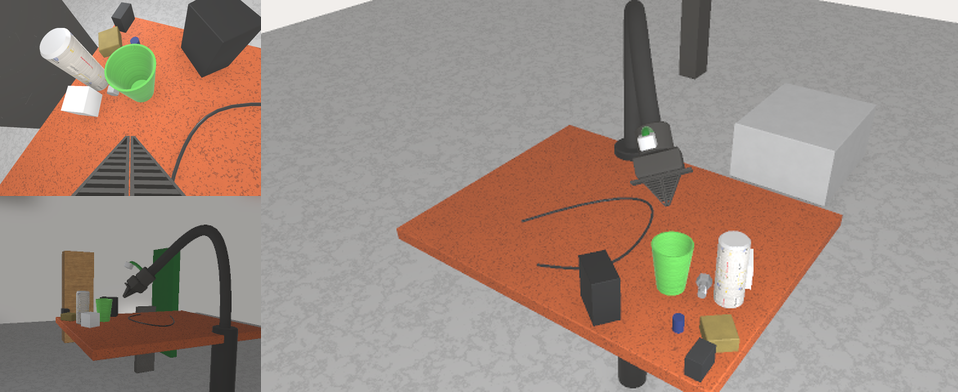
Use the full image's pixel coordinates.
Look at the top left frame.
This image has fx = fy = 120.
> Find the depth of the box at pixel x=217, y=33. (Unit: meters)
Estimated at 0.145 meters.
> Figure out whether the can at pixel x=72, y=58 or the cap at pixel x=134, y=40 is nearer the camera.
The can is nearer.
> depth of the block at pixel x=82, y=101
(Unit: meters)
That's 0.222 meters.
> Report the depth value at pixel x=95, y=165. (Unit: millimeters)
It's 231 millimeters away.
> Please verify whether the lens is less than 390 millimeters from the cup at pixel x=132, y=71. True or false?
true
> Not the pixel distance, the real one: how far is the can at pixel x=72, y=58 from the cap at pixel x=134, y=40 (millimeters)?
Straight line: 145 millimeters.
